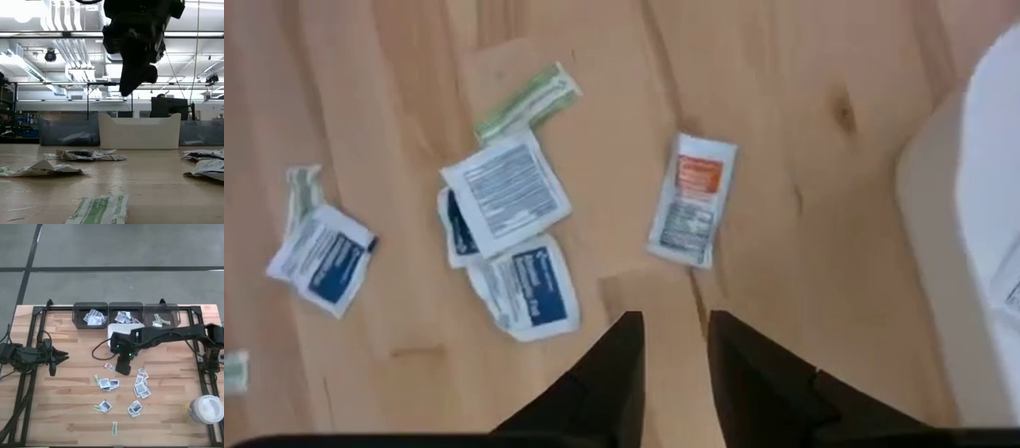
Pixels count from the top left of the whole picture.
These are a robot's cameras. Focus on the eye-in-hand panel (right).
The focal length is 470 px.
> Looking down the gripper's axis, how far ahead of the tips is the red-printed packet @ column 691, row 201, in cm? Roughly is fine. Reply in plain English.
The axial distance from the jaws to the red-printed packet @ column 691, row 201 is 12 centimetres.
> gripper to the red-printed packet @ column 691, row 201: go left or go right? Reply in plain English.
Horizontally, the red-printed packet @ column 691, row 201 is offset from the gripper to the right.
